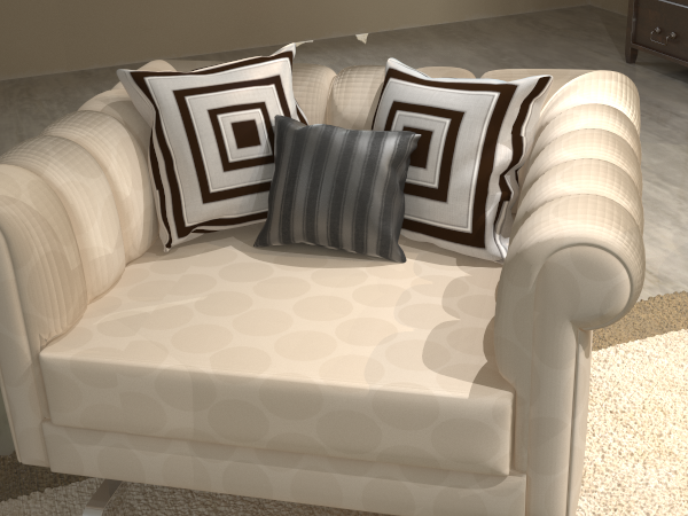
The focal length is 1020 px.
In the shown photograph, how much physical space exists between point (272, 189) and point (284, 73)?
0.65ft

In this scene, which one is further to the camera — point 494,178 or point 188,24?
point 188,24

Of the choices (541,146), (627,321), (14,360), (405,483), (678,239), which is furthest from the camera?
(678,239)

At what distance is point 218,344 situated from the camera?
4.10ft

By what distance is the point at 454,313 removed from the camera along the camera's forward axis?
1.28 metres

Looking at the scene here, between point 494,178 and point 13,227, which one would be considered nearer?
point 13,227

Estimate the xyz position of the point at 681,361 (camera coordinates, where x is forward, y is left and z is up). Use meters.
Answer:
(1.80, -0.60, -0.18)

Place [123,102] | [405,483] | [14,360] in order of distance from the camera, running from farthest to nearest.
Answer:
[123,102]
[14,360]
[405,483]

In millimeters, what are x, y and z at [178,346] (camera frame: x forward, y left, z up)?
(1250, 203, -109)

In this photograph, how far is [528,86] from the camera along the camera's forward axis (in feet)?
4.54

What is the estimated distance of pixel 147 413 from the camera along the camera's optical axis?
1251mm

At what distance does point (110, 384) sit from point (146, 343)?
0.07 metres

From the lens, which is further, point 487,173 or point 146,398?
point 487,173

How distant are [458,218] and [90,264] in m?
0.50

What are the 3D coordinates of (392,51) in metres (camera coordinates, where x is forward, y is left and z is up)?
(3.96, -0.19, 0.81)

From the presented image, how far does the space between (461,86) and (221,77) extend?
0.35 m

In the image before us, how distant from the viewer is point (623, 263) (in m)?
1.04

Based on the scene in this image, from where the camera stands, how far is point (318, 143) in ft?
4.64

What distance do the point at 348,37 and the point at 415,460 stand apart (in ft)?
10.6

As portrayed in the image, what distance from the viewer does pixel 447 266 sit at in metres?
1.40

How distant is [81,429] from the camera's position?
51.2 inches

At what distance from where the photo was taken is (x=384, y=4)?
13.9ft

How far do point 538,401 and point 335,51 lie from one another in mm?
3046
